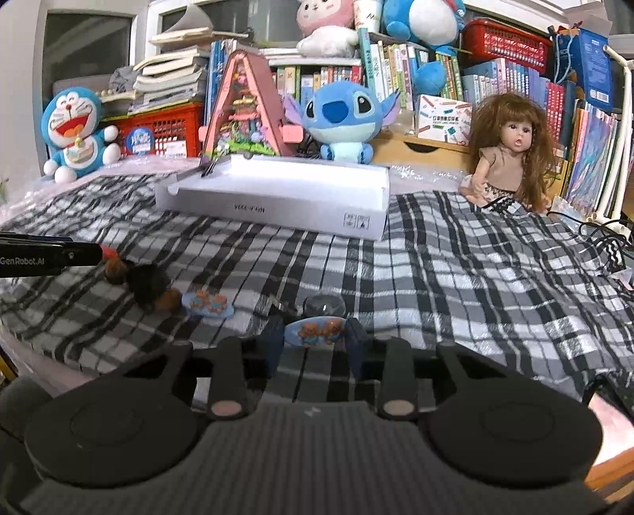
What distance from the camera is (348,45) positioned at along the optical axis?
0.56 metres

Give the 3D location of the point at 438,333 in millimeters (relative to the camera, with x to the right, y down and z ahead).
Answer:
(89, 57, 192)

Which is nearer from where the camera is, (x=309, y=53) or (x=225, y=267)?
(x=225, y=267)

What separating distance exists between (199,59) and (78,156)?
1.266 ft

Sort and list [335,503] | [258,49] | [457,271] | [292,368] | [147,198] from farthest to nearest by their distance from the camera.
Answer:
[258,49]
[147,198]
[457,271]
[292,368]
[335,503]

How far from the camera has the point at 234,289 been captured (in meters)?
0.23

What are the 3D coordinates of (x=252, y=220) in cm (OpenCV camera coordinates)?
(-7.1, -3.8, 33.5)

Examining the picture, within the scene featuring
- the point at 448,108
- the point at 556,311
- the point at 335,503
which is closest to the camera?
the point at 335,503

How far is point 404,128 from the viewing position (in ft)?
1.89

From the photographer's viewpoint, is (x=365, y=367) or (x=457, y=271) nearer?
(x=365, y=367)

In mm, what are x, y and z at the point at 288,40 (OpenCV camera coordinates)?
(-79, -675, 760)

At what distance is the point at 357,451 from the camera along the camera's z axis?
0.144 feet

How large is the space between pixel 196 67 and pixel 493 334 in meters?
0.72

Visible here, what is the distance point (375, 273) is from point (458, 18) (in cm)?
72.9

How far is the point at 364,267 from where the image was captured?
0.883 ft

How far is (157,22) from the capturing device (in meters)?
0.68

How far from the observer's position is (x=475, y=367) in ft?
0.23

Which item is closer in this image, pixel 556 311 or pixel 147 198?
pixel 556 311

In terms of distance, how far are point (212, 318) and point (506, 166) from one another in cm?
54.6

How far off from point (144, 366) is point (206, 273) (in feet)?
0.61

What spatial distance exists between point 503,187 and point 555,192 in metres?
0.20

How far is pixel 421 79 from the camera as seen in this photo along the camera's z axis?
517 mm

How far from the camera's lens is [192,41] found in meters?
0.54
